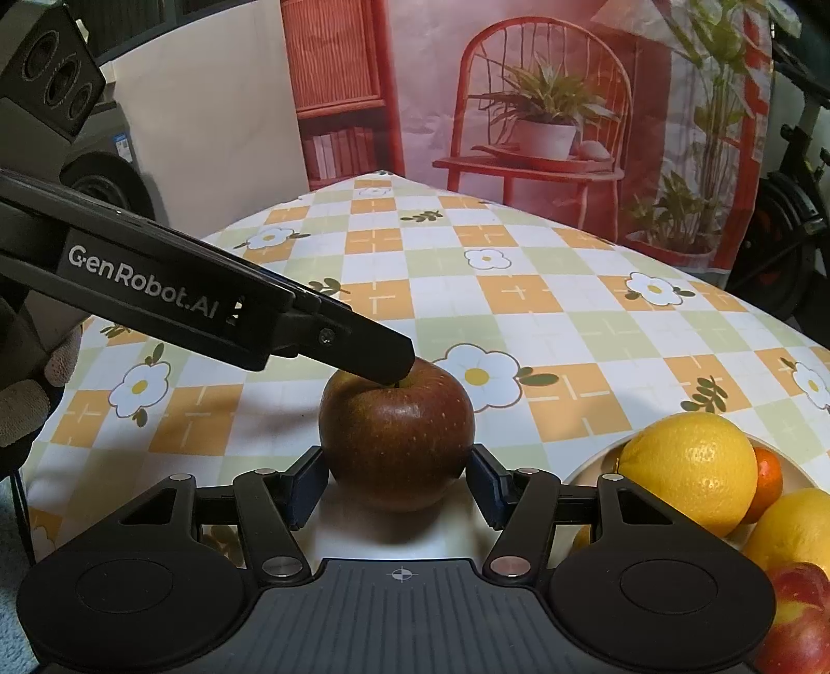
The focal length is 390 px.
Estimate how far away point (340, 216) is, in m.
0.429
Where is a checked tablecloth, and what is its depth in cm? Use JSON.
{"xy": [519, 310], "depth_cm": 26.8}
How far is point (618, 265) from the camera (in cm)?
31.8
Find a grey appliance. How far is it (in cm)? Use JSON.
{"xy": [104, 171], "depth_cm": 76.1}
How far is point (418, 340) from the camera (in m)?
0.250
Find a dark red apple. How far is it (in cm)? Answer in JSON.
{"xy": [396, 430], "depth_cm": 11.4}
